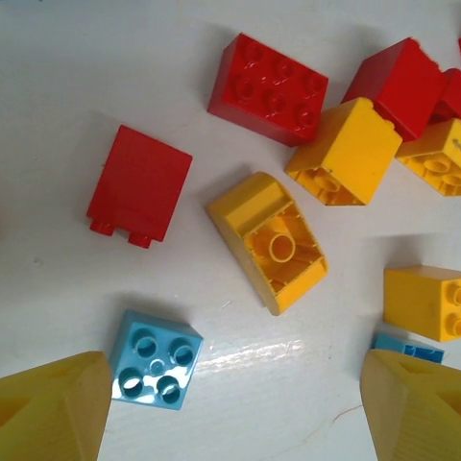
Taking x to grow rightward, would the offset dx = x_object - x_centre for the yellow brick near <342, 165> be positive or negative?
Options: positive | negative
positive
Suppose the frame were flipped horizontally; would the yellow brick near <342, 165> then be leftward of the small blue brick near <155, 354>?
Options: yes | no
yes
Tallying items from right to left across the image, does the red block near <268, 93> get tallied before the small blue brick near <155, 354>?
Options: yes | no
yes
